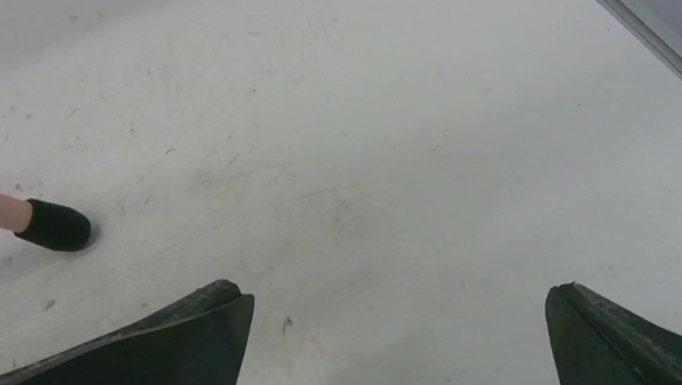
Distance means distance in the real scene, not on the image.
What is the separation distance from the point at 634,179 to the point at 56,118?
295 millimetres

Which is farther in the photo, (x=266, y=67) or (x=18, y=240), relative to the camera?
(x=266, y=67)

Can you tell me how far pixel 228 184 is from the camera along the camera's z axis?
270 mm

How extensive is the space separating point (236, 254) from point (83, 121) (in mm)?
128

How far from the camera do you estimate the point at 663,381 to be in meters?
0.078

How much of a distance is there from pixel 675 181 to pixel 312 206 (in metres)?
0.162

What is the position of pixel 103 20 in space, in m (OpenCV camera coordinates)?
(-0.143, -0.104, 0.360)

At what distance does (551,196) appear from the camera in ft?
0.770

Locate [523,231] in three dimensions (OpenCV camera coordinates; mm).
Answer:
(78, 17, 227)

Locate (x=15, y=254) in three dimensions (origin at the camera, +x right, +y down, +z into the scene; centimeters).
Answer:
(-14.7, 2.9, 26.8)

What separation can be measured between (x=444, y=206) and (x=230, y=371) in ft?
0.432

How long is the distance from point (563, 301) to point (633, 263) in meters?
0.101

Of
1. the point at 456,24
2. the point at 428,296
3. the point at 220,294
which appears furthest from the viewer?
the point at 456,24

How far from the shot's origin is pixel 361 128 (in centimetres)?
27.6

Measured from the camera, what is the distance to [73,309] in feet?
0.806

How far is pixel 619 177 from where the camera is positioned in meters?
0.234

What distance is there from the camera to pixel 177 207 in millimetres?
268

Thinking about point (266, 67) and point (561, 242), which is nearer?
point (561, 242)

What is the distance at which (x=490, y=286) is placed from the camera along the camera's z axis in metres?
0.216

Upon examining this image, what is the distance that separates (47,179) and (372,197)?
164mm

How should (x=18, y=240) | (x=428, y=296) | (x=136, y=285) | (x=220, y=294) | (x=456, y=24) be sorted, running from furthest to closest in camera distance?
1. (x=456, y=24)
2. (x=18, y=240)
3. (x=136, y=285)
4. (x=428, y=296)
5. (x=220, y=294)

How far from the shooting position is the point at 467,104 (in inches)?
10.74

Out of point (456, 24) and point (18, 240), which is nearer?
point (18, 240)
